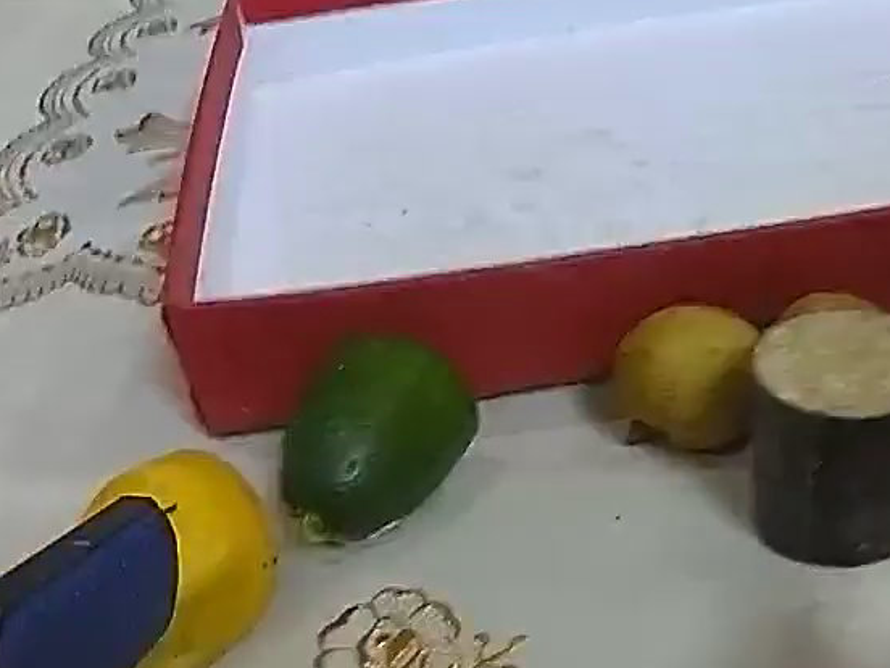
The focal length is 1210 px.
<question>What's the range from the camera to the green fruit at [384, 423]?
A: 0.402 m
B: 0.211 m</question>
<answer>B</answer>
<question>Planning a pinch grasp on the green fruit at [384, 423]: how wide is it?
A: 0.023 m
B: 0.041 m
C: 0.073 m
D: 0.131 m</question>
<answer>B</answer>
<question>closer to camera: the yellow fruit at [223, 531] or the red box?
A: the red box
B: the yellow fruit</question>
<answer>B</answer>
